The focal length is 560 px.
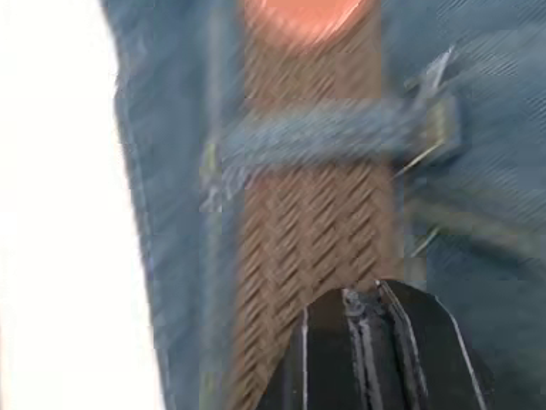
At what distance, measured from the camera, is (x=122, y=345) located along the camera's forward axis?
138mm

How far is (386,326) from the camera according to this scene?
7.4 cm

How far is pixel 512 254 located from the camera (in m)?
0.098

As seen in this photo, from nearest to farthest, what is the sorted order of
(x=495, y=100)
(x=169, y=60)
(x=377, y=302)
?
(x=377, y=302) < (x=495, y=100) < (x=169, y=60)

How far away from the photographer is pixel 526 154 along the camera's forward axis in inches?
4.14

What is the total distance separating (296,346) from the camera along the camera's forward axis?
72 millimetres

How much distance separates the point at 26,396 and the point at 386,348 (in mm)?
106

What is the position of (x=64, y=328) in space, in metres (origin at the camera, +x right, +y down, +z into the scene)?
(-0.053, 0.032, 0.147)

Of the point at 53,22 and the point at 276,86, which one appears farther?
the point at 53,22

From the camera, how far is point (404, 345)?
67 millimetres

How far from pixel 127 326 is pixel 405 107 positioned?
0.276 feet

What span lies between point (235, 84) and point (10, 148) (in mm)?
94

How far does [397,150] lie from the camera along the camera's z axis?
0.338 feet

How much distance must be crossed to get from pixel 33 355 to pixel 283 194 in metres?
0.083

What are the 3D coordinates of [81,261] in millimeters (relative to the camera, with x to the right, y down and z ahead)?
(-51, 15, 155)

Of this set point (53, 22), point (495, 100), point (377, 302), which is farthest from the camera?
point (53, 22)

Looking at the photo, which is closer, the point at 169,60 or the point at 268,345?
the point at 268,345

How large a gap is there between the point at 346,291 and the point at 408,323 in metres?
0.017

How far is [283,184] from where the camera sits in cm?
10.7

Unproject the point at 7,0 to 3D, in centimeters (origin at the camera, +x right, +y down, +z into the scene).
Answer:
(-9.9, -7.6, 22.8)

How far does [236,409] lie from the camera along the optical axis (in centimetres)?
9.5
